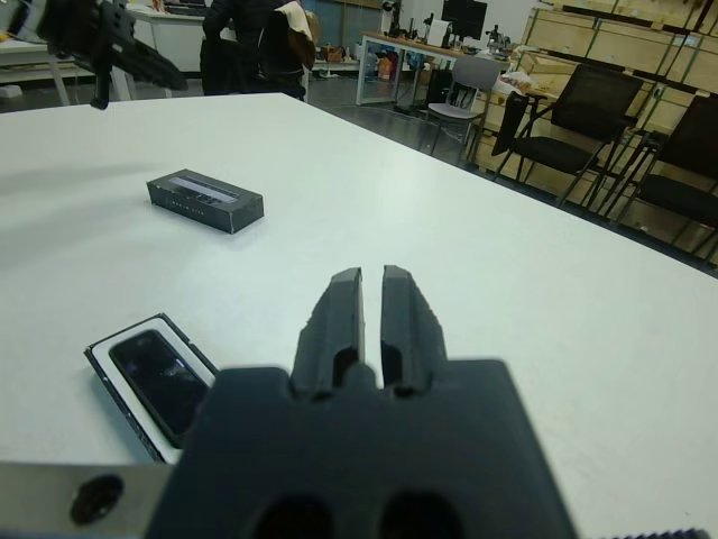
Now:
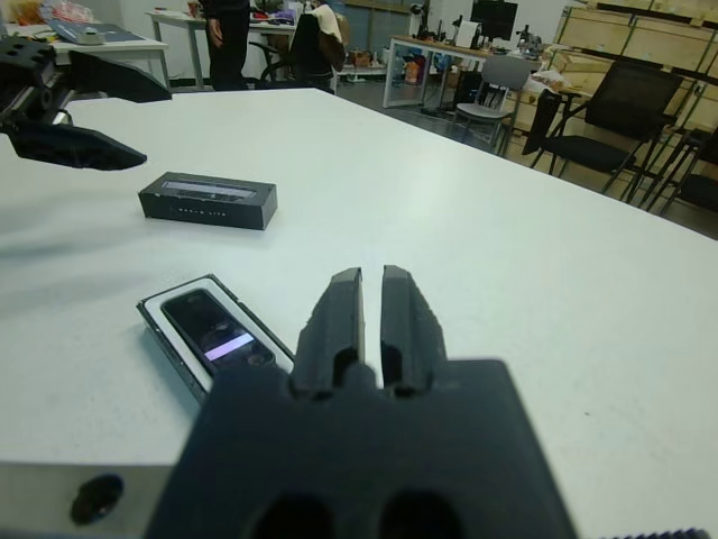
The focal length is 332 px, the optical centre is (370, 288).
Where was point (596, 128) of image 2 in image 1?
[561, 129]
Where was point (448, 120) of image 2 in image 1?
[421, 119]
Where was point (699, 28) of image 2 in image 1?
[659, 32]
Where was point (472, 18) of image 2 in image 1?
[443, 17]
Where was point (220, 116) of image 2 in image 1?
[180, 126]
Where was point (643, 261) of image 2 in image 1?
[589, 278]
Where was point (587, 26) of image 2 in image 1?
[553, 28]
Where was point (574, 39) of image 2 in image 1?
[541, 41]
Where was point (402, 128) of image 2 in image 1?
[367, 139]
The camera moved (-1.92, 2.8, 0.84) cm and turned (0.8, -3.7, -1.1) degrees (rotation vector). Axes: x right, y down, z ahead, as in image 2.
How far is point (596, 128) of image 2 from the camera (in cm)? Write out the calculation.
In image 1: (561, 129)
Lens distortion: small
Without the rotation = (561, 129) rotated by (-0.8, 3.7, 1.1) degrees = (592, 132)
Shift in x = 592 − 596 = -4 px, too small to triangulate
Depth ≈ 216.2 cm
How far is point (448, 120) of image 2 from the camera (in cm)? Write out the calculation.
In image 1: (421, 119)
Lens distortion: small
Without the rotation = (421, 119) rotated by (-0.8, 3.7, 1.1) degrees = (446, 124)
Shift in y = 124 − 120 = 4 px, too small to triangulate
Depth ≈ 343.4 cm
